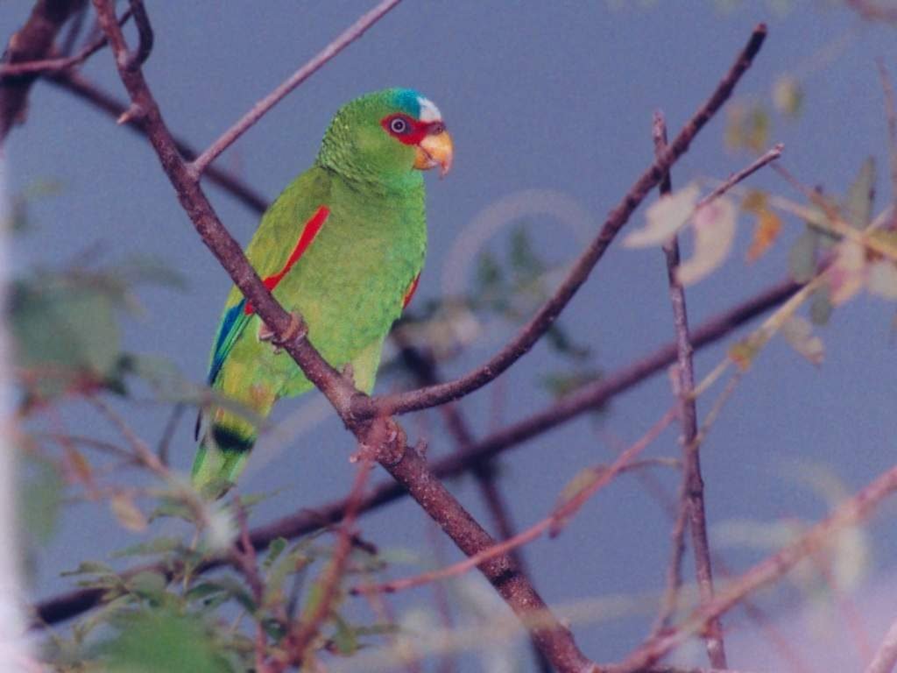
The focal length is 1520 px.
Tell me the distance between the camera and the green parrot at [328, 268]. 79.4 cm from the camera.
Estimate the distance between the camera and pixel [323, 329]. 79.9 cm.
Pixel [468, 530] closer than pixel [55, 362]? No.
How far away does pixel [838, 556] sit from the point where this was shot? Close to 45.6 cm.
